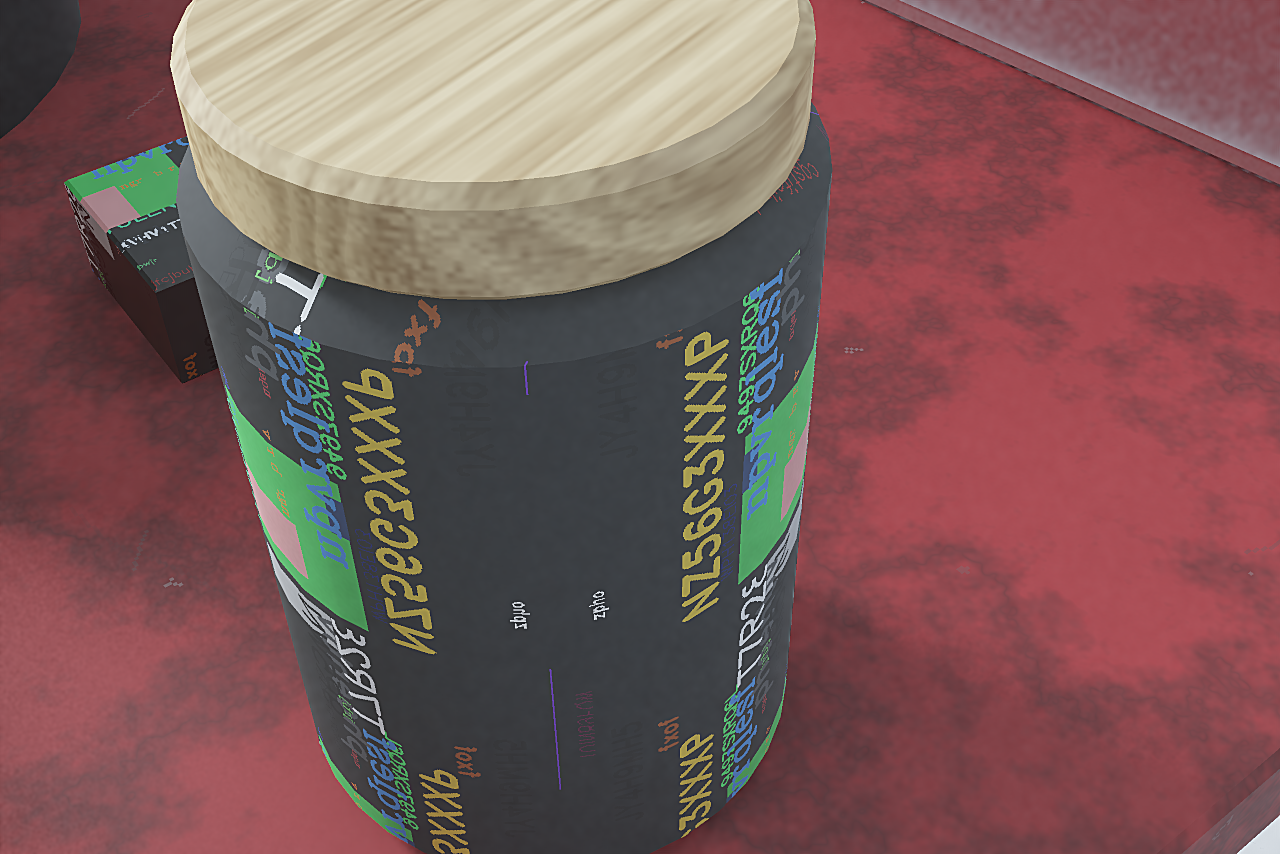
What's the distance from my viewpoint to the jar @ (519, 388)? Report lengths in centimetres. A rough figure will do. Write numbers in words. Seventeen centimetres
Depth reading at point (801, 193)? Report lengths in centimetres. A rough figure will do. Write numbers in words. Eighteen centimetres
How far apart are point (801, 193) and the jar @ (519, 388) in real space, point to point? Report lengths in centimetres. A rough figure will do. Write numbers in words. Four centimetres
Distance, point (389, 173) to point (602, 456)? Report lengths in centimetres. A rough figure will do. Write numbers in words. Four centimetres
How far back from the lens is point (224, 193)? Report lengths in centimetres. A rough figure will do. Write numbers in words. Seventeen centimetres
Determine the distance from point (1046, 366) to point (224, 193). Report lengths in centimetres. A rough figure will do. Write numbers in words. Twenty-one centimetres
So how far away from us is point (1046, 366) in this picture? Report lengths in centimetres. A rough figure will do. Write numbers in words. Thirty-three centimetres
Find the depth of point (455, 805). Report lengths in centimetres. A rough figure will do. Write numbers in words. Twenty-two centimetres
